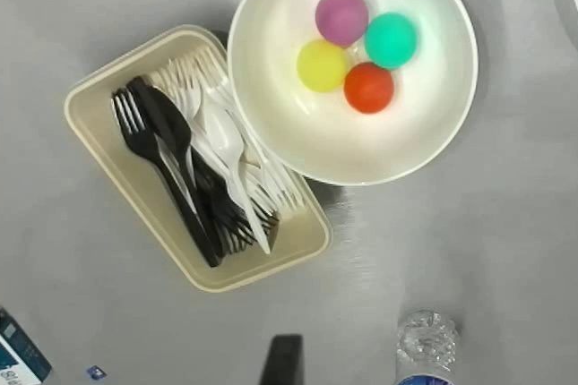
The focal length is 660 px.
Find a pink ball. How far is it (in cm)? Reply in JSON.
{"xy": [340, 17], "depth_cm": 47.1}
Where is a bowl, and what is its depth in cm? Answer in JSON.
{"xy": [392, 148], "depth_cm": 52.0}
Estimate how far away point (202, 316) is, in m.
0.694
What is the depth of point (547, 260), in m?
0.614
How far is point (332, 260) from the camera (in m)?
0.638
